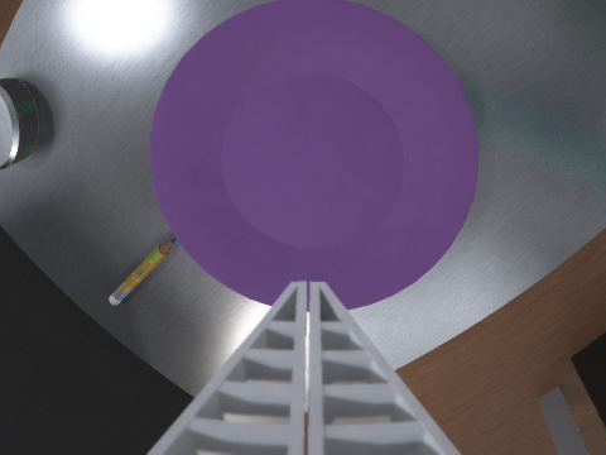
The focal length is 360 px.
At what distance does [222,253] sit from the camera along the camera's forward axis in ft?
0.93

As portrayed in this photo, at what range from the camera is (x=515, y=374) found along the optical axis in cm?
127.1

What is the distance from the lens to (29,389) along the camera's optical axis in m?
0.38

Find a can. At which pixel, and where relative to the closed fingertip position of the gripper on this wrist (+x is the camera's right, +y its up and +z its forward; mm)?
[3, 123], offset (-264, 112, 133)

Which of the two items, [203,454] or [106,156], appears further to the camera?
[106,156]

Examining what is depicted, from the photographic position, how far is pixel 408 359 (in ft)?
1.13

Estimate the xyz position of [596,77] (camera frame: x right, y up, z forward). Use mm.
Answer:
(234, 119, 200)

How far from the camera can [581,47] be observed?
19.2 centimetres

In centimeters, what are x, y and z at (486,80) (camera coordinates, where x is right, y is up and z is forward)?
(13.1, 10.5, 21.8)

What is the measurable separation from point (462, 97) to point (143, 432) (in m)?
0.63

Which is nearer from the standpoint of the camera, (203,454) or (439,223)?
(203,454)

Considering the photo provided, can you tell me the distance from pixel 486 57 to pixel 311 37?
12.4 cm

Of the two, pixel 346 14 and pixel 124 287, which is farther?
pixel 124 287

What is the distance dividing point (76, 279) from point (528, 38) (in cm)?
48.1

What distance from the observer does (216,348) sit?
0.36 m

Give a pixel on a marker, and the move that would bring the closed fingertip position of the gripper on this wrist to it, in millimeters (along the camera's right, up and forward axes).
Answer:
(140, 272), offset (-153, -21, 215)

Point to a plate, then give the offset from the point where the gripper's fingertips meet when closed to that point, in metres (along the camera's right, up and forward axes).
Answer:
(313, 152), offset (0.006, 0.074, 0.159)

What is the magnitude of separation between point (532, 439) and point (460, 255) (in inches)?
83.31

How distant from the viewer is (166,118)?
0.23 metres

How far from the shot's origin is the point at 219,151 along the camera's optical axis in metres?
0.26
